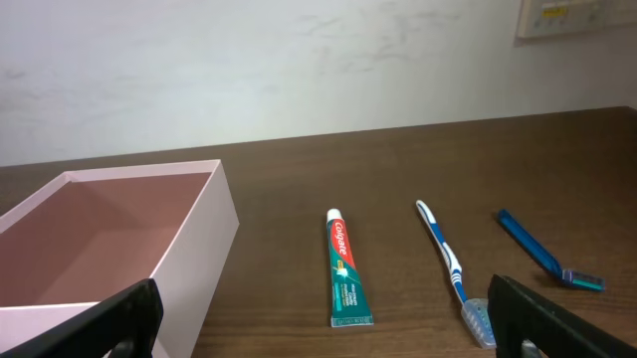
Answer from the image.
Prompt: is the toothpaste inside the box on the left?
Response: no, it's outside the box

Prompt: Pixel column 381, row 19 is less than 1000 mm from camera, true?
Response: Yes.

Prompt: What is the distance between the camera and the blue razor @ column 543, row 254?
Response: 302 mm.

Prompt: What is the depth value of the toothbrush @ column 450, row 268?
Response: 297 mm.

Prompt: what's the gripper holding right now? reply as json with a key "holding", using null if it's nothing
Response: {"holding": null}

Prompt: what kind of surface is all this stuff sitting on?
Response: a dark brown, wood-look tabletop

